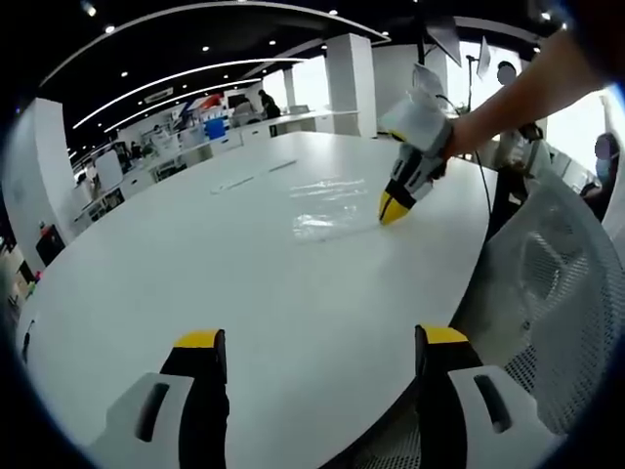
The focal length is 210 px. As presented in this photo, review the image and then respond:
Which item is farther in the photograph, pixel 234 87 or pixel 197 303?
pixel 234 87

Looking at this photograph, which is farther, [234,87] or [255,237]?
[234,87]

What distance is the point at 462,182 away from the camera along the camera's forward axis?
440 mm

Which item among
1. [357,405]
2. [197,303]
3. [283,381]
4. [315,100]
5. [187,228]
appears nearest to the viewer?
[357,405]

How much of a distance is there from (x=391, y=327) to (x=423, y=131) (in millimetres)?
217

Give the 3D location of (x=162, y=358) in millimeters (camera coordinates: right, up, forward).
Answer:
(-182, -142, 158)

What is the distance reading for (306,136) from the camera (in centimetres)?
105.0

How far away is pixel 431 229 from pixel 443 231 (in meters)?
0.02

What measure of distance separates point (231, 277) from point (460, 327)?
28.8 cm

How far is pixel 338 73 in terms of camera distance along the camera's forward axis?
10.229 feet

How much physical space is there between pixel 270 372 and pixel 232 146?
2494 millimetres

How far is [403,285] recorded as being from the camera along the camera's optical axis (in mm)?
222

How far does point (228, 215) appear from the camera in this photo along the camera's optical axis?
403mm

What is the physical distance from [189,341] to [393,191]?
0.30 metres

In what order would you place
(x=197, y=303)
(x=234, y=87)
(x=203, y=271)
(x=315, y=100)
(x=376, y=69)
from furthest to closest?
1. (x=234, y=87)
2. (x=315, y=100)
3. (x=376, y=69)
4. (x=203, y=271)
5. (x=197, y=303)

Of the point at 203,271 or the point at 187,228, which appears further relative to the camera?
the point at 187,228

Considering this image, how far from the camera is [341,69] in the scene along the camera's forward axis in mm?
3023

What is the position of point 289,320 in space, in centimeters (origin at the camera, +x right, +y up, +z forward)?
(-3.0, -8.8, 20.3)

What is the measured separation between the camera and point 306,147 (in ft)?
2.65

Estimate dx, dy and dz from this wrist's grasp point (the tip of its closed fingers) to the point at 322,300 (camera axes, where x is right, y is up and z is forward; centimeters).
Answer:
(0.7, -2.0, 9.7)

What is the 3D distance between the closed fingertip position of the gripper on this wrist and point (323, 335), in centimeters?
7.8

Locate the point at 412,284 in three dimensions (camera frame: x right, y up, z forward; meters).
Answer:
(0.111, -0.056, 0.222)

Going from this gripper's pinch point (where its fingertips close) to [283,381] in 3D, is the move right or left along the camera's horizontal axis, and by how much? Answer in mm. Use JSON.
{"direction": "left", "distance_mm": 28}

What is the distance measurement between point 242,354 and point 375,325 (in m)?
0.14

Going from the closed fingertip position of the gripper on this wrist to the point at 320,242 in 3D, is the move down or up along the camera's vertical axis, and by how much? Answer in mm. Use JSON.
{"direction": "up", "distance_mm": 42}

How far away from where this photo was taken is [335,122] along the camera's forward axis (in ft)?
10.80

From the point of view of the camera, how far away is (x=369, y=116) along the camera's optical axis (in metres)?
3.39
